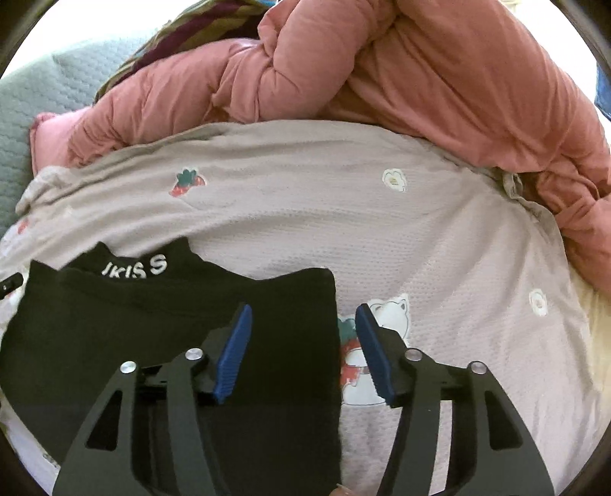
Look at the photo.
Distance, the surface at x=202, y=147 to the surface at x=318, y=316? A rough figure will do. Say it as you would aloud.
three hundred twenty-six millimetres
quick q: the surface at x=318, y=316 under 72 millimetres from the cam?
no
The surface at x=409, y=166 is how far from the camera? A rough figure will do. Say it as you would aloud.
two hundred ninety-one millimetres
